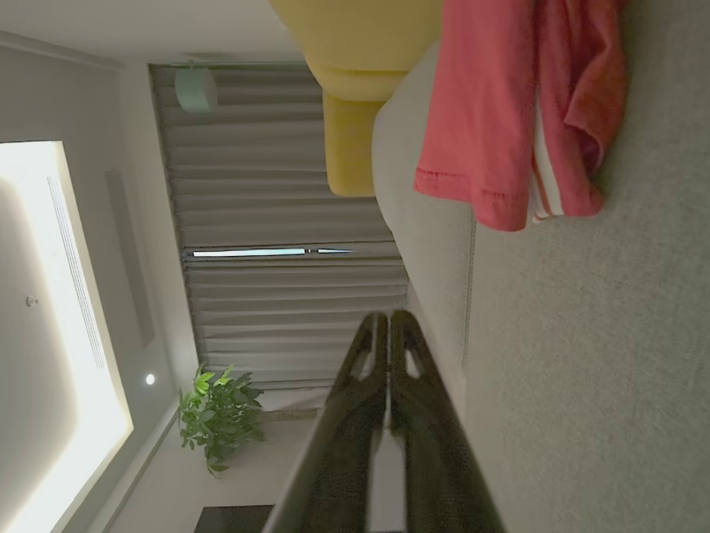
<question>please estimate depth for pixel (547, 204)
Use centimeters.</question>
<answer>19.1</answer>
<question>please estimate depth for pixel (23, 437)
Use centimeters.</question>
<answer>258.2</answer>
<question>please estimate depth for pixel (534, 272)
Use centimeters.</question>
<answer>24.5</answer>
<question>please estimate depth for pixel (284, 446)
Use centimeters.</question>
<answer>352.8</answer>
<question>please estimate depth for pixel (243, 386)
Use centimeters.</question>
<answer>345.6</answer>
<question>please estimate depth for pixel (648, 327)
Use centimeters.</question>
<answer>15.0</answer>
